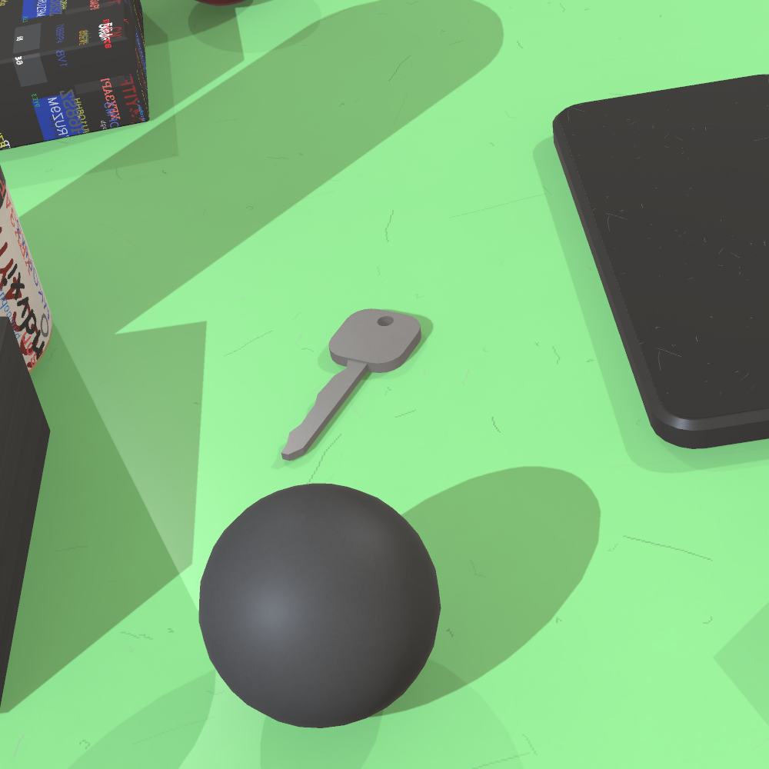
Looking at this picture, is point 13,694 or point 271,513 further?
point 13,694

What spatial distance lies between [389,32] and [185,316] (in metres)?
0.155

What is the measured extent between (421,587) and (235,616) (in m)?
0.032

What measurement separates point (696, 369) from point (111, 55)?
216 millimetres

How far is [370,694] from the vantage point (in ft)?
0.820

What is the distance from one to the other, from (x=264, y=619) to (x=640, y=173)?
0.188m

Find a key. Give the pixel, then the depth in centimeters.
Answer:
[361, 354], 34.9 centimeters

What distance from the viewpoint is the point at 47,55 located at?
1.449 feet

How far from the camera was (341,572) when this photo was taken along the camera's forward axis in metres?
0.245

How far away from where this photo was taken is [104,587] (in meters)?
0.305

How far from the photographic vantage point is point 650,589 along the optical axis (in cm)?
28.5

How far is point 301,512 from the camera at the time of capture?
0.827 feet

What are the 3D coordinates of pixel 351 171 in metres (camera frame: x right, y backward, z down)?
(-0.009, -0.421, -0.060)

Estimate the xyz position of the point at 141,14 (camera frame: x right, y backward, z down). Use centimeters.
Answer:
(-8.4, -51.4, -12.8)

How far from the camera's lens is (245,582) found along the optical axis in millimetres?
247

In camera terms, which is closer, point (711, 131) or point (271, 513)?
point (271, 513)

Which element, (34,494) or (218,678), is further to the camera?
(34,494)

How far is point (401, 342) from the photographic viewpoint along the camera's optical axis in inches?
13.82
